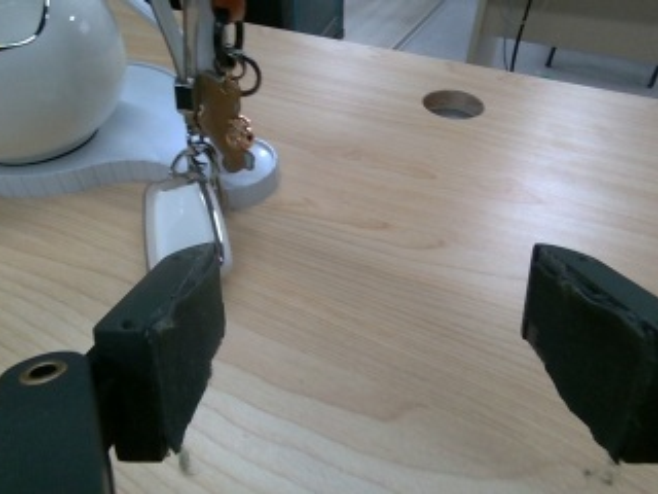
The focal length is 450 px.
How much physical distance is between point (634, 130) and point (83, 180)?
39.0 centimetres

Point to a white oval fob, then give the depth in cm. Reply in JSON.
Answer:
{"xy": [186, 221], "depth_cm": 22.3}

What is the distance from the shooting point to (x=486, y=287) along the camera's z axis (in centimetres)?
22.3

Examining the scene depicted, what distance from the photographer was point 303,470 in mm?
163

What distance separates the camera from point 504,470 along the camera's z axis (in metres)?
0.162

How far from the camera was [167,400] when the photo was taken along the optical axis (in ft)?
0.232

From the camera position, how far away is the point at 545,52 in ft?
6.631

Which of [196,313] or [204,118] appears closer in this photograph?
[196,313]

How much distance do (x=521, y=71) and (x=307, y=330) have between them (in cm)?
203.2

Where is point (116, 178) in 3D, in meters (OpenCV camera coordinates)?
(-0.134, -0.043, 0.284)

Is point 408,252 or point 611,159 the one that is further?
point 611,159

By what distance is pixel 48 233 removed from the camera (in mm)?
253

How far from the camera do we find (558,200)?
10.73 inches

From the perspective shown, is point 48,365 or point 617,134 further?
point 617,134

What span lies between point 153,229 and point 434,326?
145 mm

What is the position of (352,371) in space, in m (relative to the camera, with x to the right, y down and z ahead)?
(0.010, 0.053, 0.191)

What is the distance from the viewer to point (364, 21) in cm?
228.1

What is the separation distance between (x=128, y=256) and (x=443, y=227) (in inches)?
6.83
